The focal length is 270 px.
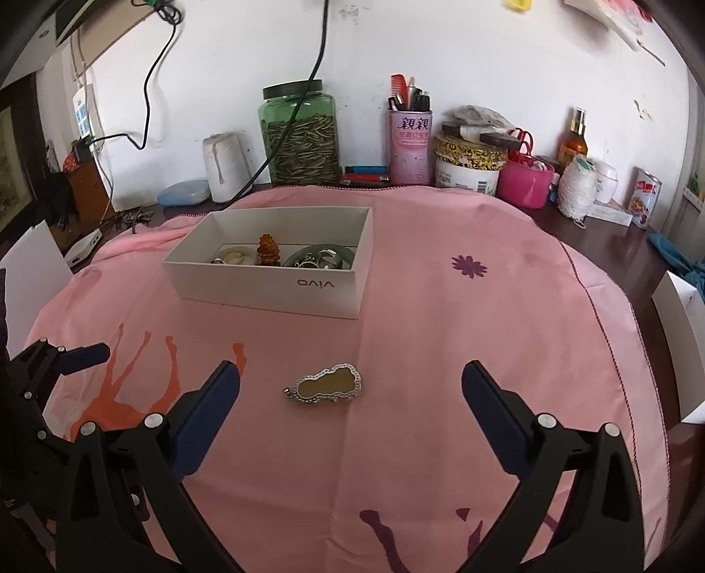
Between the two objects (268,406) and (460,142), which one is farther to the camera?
(460,142)

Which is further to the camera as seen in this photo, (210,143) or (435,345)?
(210,143)

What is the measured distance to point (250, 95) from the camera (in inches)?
13.38

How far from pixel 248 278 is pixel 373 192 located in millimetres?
222

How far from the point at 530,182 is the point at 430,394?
0.341m

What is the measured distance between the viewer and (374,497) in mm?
111

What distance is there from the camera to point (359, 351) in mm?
182

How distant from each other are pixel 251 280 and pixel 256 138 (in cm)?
33.4

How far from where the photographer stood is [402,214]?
1.018 ft

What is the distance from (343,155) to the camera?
0.408 meters

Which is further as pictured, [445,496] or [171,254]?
[171,254]

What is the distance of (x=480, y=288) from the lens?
8.43 inches

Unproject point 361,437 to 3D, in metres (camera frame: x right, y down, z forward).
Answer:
(0.007, 0.085, 0.138)

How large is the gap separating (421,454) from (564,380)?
118 millimetres

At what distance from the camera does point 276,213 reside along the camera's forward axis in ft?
0.852

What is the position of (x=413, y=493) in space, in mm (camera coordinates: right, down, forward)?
(33, 108, 110)

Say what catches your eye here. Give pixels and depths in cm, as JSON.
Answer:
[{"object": "white box", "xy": [282, 287], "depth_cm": 19.4}, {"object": "gourd-shaped pendant", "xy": [327, 383], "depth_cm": 16.1}]

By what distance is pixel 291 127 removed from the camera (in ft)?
0.996
